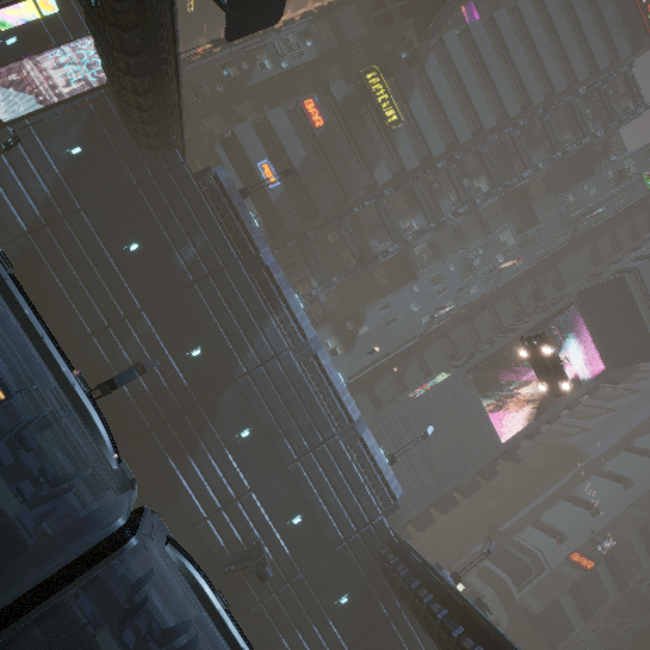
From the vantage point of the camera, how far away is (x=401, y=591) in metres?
24.2

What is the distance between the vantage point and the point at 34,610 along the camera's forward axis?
7456 mm

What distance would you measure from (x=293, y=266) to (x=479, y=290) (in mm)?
18822

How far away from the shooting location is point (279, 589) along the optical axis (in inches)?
1018

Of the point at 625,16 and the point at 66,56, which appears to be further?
the point at 625,16

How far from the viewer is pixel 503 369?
217 ft

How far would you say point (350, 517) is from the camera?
2721 centimetres

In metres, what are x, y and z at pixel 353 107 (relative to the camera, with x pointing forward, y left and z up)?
(38.57, -2.37, 18.19)

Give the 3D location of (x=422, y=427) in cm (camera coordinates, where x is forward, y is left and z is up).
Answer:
(4085, -889, -953)

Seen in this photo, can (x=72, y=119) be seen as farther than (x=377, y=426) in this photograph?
No

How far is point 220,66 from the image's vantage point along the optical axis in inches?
1468

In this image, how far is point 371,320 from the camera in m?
41.5

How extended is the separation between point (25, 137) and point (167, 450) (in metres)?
17.8

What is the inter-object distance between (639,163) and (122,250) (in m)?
54.5

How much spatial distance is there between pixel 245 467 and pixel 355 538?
27.1ft

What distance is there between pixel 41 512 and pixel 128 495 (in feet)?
5.40

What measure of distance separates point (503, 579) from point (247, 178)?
52537 millimetres

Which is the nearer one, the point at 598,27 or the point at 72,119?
the point at 72,119

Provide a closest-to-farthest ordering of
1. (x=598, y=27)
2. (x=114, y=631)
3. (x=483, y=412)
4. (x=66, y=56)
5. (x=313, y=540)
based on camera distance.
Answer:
(x=114, y=631)
(x=66, y=56)
(x=313, y=540)
(x=483, y=412)
(x=598, y=27)

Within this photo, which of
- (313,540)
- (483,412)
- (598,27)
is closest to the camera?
(313,540)

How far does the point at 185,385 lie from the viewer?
24811 millimetres

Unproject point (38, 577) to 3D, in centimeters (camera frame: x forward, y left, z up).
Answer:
(754, 499, -441)

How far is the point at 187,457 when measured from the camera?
81.0 feet
